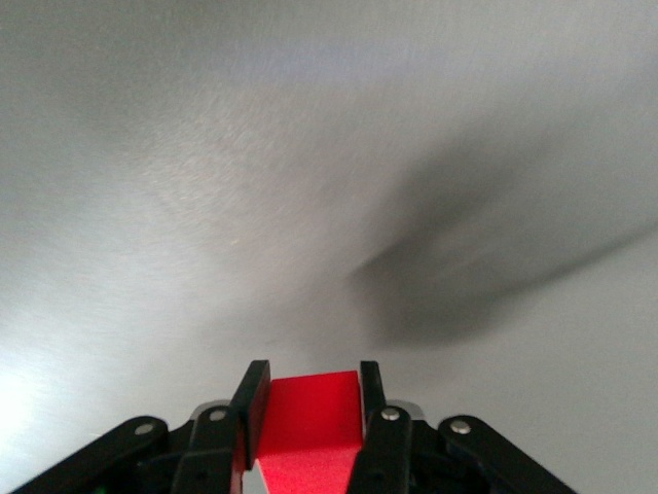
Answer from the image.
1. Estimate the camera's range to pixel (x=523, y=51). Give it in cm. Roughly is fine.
13 cm
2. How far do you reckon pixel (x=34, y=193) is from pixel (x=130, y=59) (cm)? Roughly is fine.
9 cm
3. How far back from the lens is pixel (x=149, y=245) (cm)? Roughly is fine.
19 cm
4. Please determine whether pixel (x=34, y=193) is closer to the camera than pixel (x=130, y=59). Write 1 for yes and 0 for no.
0
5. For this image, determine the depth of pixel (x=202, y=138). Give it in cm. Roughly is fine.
16 cm
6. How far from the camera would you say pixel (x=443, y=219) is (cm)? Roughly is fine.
16 cm
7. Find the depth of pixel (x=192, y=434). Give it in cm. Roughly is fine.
11 cm
